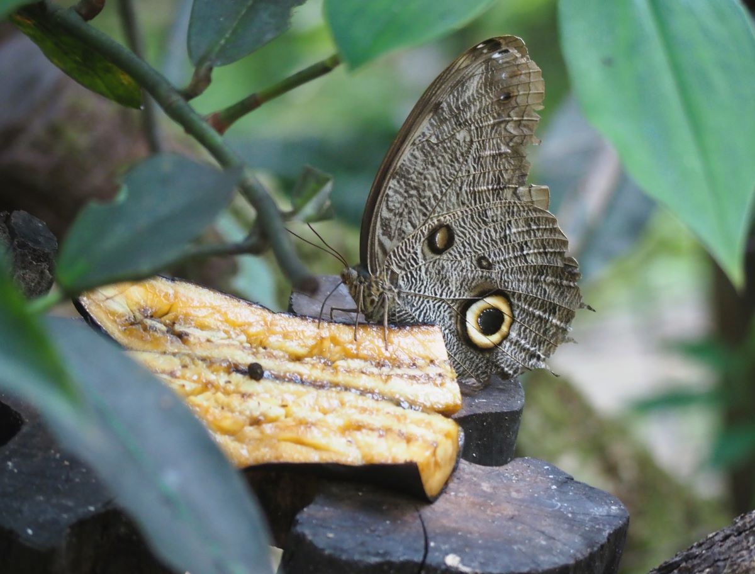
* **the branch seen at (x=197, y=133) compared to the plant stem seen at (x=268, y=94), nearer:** the branch
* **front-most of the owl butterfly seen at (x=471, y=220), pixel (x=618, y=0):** pixel (x=618, y=0)
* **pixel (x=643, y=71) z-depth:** 241 mm
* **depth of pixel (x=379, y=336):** 323 mm
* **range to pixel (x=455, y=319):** 354 mm
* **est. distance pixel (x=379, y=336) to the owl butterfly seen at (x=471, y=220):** 51 mm
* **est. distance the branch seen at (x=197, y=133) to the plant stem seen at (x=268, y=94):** 47 mm
